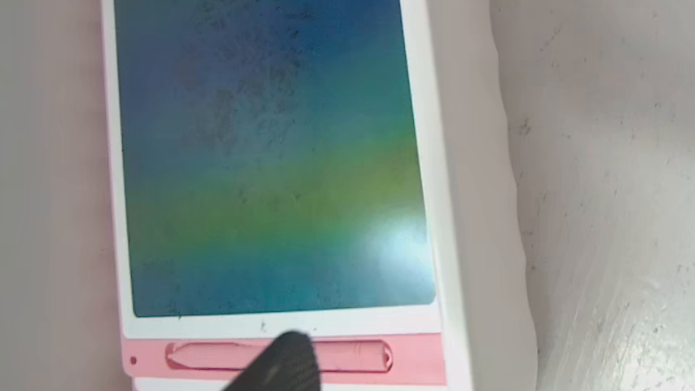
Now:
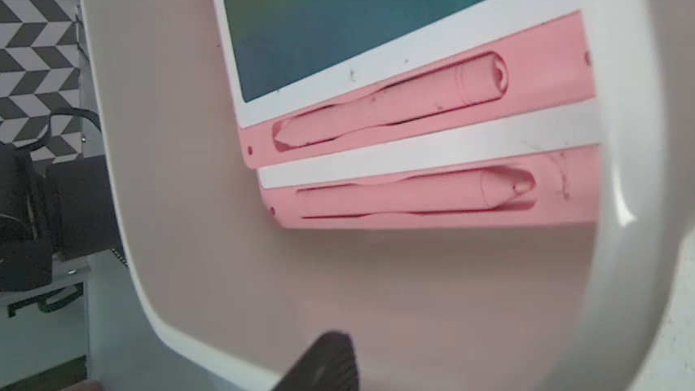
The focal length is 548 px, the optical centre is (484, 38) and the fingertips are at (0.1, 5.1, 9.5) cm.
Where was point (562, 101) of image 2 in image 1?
[426, 382]
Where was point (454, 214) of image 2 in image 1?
out of view
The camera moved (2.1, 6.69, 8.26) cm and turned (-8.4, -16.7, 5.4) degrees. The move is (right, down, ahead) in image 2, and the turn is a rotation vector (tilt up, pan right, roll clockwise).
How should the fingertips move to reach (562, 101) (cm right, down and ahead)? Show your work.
Same point in image 1: (426, 382)
Lens distortion: small, but non-square pixels can throw off triangulation
Estimated depth ≈ 10.2 cm
Right of the camera = (x - centre x) · depth / focal length = (562 - 484) · 10.2 / 548 = 1.5 cm
Down from the camera = (y - centre y) · depth / focal length = (101 - 38) · 10.2 / 548 = 1.2 cm
Offset = (right, down, depth) - fingertips = (1.5, 1.2, 10.2) - (0.1, 5.1, 9.5) = (1.4, -3.9, 0.7) cm
Would the fingertips close on that exact spot? no
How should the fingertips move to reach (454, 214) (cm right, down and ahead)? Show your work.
Same point in image 1: out of view, so can't triangulate
Estimated depth ≈ 12.2 cm
Right of the camera ≈ -0.7 cm
Down from the camera ≈ 3.7 cm
Offset = (right, down, depth) - fingertips = (-0.7, 3.7, 12.2) - (0.1, 5.1, 9.5) = (-0.8, -1.4, 2.7) cm
Would the fingertips close on that exact spot? no
